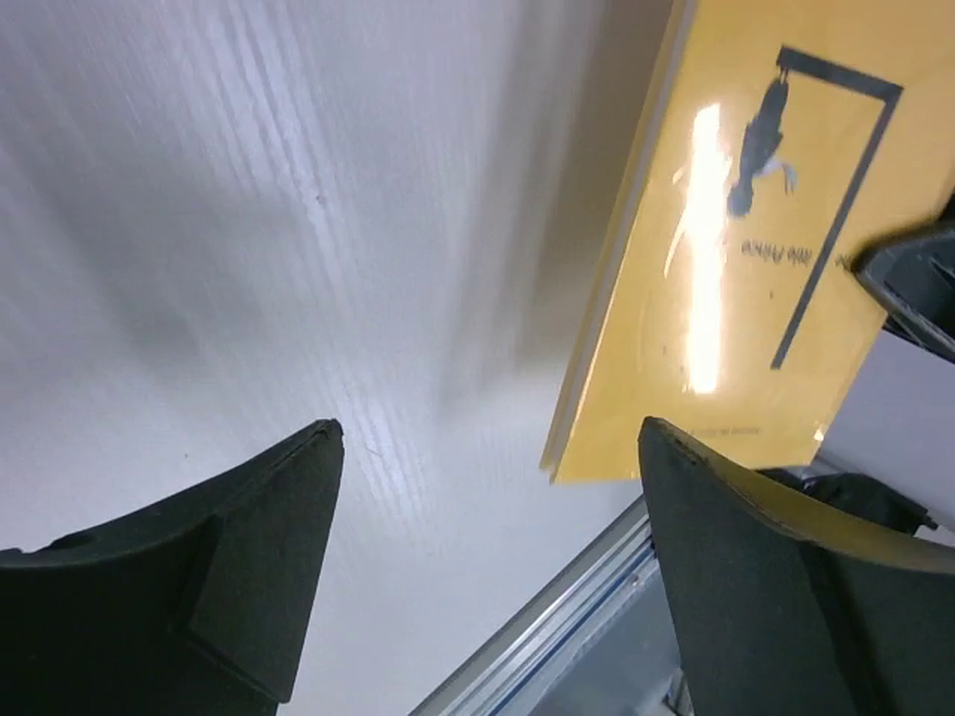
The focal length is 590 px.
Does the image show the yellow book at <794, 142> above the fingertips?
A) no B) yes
B
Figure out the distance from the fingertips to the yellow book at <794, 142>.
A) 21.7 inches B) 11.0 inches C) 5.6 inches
C
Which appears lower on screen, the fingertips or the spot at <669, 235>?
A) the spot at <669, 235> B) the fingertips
B
